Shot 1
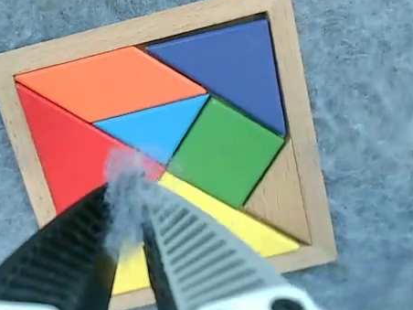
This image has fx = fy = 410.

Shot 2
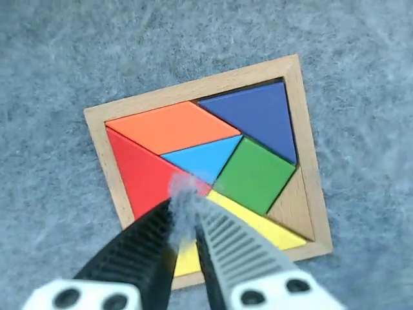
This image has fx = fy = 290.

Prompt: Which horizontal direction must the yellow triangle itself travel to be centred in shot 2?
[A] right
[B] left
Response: B

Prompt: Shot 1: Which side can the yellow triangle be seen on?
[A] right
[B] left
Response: A

